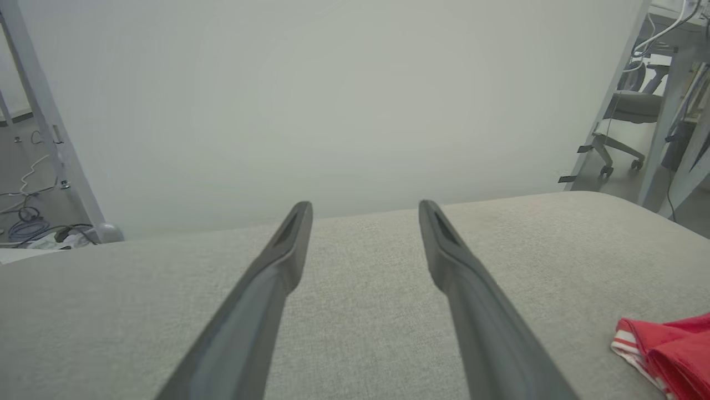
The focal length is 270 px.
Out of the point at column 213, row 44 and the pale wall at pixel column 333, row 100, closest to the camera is the point at column 213, row 44.
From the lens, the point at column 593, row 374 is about 20.4 cm away.
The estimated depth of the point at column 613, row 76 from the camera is 62.8 cm.
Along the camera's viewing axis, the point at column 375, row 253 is 32.5 cm out.
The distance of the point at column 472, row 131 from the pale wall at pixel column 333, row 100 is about 33.4 cm.
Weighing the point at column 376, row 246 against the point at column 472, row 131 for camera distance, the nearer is the point at column 376, row 246.
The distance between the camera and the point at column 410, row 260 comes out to 31.5 cm.
